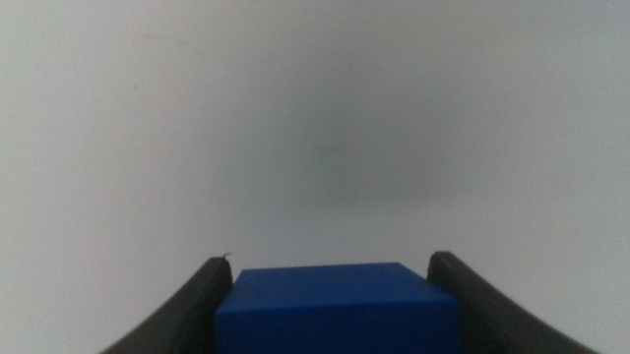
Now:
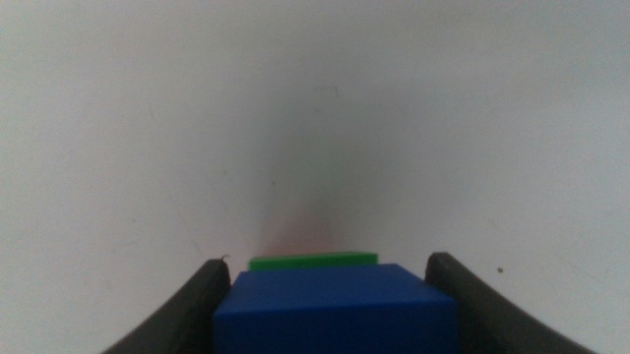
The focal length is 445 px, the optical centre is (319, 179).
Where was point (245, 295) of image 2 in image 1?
on the gripper
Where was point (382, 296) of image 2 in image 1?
on the gripper
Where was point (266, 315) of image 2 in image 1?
on the gripper
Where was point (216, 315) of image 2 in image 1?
on the gripper
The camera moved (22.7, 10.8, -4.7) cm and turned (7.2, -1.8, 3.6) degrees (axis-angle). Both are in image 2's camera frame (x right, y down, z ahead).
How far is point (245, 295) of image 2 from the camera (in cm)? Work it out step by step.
In image 1: it moves with the camera, so can't triangulate
Estimated depth ≈ 12.1 cm
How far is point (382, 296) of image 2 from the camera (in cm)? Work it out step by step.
In image 1: it moves with the camera, so can't triangulate
Estimated depth ≈ 11.6 cm
